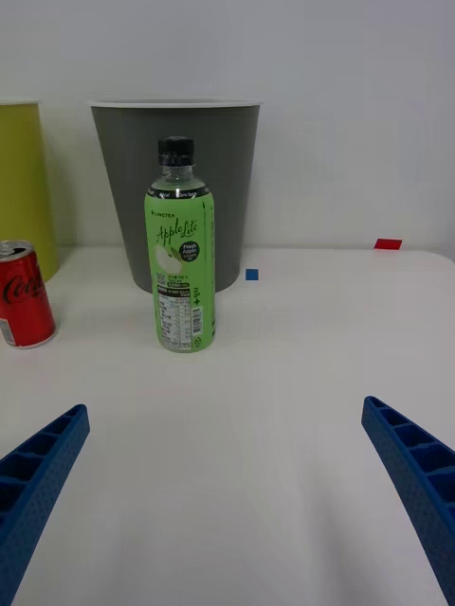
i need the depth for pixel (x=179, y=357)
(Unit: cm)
approx. 38.7 cm
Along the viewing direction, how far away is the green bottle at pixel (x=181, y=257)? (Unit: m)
approx. 0.332 m
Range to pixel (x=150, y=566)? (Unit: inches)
approx. 8.6 in
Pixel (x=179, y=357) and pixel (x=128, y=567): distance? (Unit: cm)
approx. 19.7 cm
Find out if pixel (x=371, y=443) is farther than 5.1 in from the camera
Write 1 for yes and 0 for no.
1
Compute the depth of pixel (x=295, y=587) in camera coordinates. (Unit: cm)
approx. 21.0 cm
